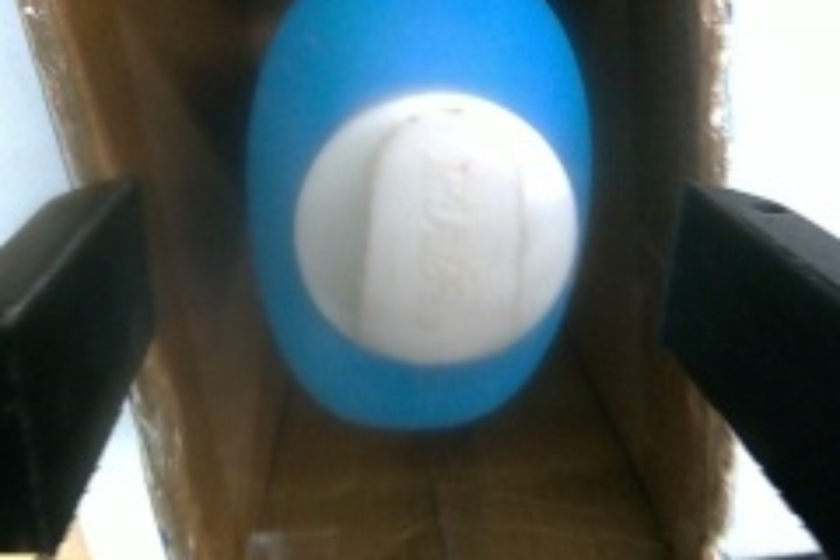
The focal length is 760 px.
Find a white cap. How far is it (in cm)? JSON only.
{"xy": [439, 215], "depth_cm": 8.4}
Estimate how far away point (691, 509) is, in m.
0.133
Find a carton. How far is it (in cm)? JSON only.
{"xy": [351, 491], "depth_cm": 17.9}
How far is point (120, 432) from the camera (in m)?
0.321
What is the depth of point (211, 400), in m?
0.155
